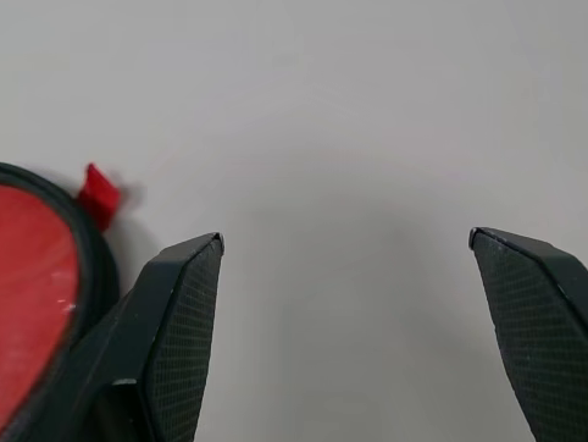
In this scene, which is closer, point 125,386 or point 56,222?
point 125,386

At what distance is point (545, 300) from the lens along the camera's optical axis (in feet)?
0.239

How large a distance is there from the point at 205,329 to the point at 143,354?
0.026 meters

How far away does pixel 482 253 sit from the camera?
10.0 centimetres

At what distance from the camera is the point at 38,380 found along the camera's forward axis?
0.155m

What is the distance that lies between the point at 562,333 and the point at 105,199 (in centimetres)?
17.6

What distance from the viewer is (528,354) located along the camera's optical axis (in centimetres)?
7.9

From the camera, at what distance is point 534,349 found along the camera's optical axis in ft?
0.252

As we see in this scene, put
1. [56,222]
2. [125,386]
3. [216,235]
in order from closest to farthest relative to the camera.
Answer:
[125,386], [216,235], [56,222]

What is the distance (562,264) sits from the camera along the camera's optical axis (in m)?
0.075

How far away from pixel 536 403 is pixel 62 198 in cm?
17.8

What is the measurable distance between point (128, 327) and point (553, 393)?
63 millimetres

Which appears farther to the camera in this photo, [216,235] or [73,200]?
[73,200]

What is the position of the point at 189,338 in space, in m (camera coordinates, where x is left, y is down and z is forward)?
(0.017, 0.019, 0.078)

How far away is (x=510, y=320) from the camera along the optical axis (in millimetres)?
86

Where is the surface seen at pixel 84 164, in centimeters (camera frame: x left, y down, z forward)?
(9.4, -2.6, 21.6)

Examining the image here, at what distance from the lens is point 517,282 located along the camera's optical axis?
0.083 metres

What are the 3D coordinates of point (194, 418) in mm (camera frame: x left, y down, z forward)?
(16, 32, 79)

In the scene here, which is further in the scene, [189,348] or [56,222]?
[56,222]

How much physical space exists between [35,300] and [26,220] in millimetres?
37

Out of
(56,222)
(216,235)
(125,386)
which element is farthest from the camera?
(56,222)

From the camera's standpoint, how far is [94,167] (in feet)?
0.660
